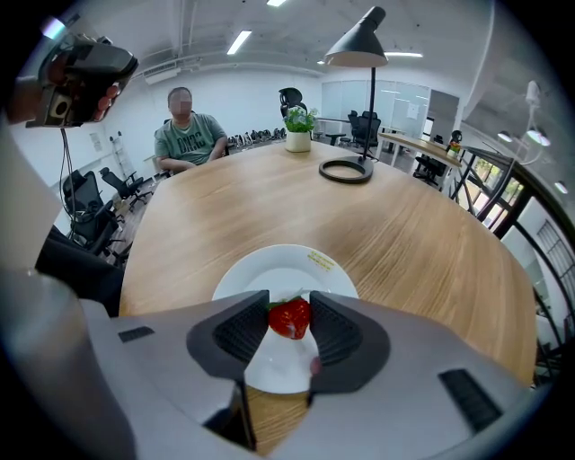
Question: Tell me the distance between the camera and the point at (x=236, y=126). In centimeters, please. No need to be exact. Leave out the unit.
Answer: 377

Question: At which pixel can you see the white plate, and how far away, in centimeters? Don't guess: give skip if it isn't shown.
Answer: (x=285, y=267), 15 centimeters

